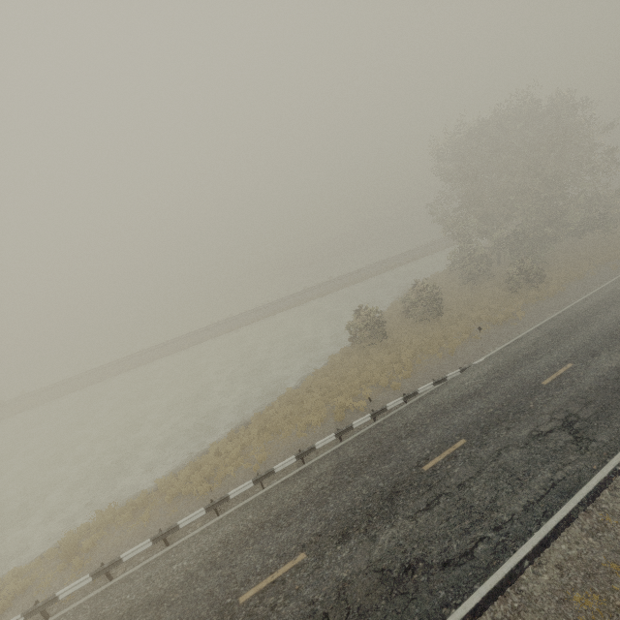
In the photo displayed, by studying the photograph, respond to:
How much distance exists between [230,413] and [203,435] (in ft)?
7.44

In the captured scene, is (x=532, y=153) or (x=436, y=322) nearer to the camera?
(x=436, y=322)

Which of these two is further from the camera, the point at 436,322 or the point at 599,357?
the point at 436,322

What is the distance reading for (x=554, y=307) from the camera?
21500 millimetres

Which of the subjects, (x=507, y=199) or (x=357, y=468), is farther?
(x=507, y=199)

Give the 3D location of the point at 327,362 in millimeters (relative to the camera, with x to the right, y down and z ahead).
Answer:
(1310, 3859, 22656)

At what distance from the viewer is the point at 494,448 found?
11812mm

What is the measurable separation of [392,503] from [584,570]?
16.6ft

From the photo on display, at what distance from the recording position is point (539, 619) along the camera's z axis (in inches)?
289

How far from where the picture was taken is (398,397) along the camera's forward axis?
1689 centimetres

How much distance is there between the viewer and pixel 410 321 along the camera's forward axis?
2589 centimetres

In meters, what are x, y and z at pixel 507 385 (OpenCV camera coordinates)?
(9.51, 3.62, 14.96)

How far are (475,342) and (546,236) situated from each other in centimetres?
1665

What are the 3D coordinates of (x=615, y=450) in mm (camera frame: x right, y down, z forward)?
(10345, 4771, 10492)

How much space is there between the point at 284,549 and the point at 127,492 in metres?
10.8

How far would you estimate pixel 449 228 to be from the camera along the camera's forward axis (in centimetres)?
3195

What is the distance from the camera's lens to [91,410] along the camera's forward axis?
98.2 feet

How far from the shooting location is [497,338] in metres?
19.8

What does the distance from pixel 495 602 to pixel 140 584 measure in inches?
438

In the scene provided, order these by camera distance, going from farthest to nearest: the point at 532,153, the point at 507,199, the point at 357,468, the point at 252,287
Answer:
the point at 252,287 → the point at 507,199 → the point at 532,153 → the point at 357,468

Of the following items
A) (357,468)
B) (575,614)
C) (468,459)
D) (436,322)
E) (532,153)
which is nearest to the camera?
(575,614)
